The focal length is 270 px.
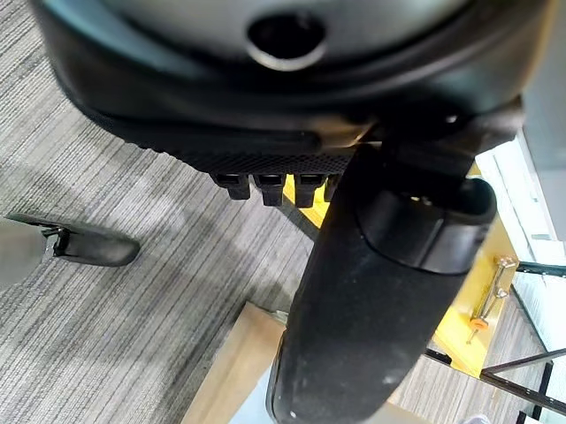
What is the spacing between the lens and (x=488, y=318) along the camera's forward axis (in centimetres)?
90.6

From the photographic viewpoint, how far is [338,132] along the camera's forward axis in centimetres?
5.8

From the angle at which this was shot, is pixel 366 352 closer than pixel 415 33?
No

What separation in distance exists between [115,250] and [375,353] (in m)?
0.533

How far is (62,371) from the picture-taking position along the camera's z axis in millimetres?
478

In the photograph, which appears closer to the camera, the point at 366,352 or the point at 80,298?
the point at 366,352

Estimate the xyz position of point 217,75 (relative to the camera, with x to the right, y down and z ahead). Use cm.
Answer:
(-1.3, -2.4, 4.4)

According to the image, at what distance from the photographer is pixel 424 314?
0.070 m

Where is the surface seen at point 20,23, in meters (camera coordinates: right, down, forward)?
(-0.480, -0.347, 0.448)

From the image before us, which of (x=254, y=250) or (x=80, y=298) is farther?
(x=254, y=250)

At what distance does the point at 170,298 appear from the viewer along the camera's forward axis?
0.554 meters

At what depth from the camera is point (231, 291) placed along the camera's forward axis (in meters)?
0.615

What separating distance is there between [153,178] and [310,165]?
531 mm

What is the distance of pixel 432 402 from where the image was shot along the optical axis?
118.7 centimetres

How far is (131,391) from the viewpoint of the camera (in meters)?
0.526

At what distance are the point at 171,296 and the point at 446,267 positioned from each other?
0.588 m

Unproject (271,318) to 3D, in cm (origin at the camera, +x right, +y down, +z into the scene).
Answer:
(-5.2, 20.0, 55.8)

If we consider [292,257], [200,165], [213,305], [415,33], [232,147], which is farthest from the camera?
[292,257]

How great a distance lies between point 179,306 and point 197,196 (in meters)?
0.234

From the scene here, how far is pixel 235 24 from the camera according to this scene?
0.039 metres

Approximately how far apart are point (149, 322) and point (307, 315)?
1.876ft

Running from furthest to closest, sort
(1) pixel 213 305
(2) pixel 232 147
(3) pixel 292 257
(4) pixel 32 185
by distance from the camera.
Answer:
(3) pixel 292 257 → (1) pixel 213 305 → (4) pixel 32 185 → (2) pixel 232 147

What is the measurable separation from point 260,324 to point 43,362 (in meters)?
0.383
